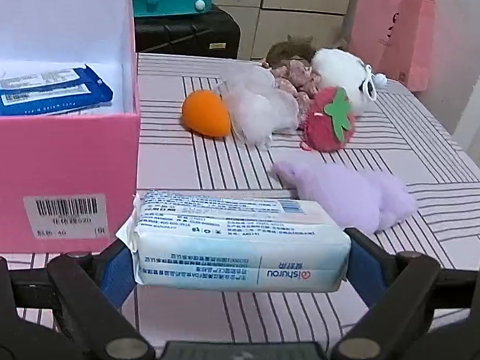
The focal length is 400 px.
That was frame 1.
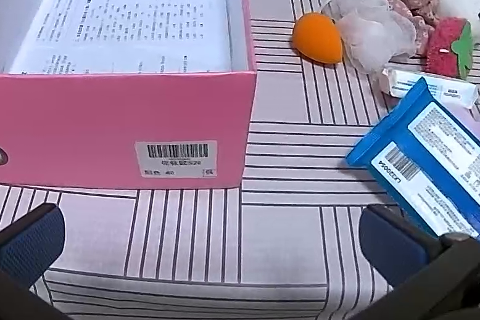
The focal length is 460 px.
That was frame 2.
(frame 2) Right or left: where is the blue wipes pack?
right

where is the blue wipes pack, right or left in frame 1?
left

